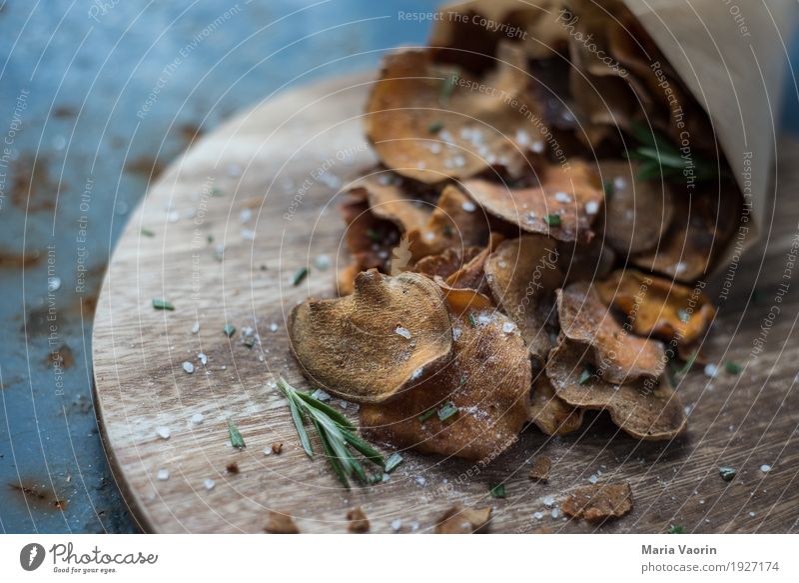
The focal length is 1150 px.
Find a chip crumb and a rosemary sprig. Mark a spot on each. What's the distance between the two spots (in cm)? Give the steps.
Chip crumb: pixel (598, 502), depth ≈ 27.3 cm
Rosemary sprig: pixel (330, 434), depth ≈ 27.2 cm
Gap across the image ≈ 6.6 cm
Depth gap = 27.3 − 27.2 = 0.1 cm
Straight-line distance = √(gap across the image² + depth gap²) = √(6.6² + 0.1²) = 6.6 cm
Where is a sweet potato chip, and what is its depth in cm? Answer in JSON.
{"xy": [451, 116], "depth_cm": 33.2}
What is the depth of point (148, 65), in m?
0.38
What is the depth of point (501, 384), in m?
0.28
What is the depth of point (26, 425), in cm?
29.6
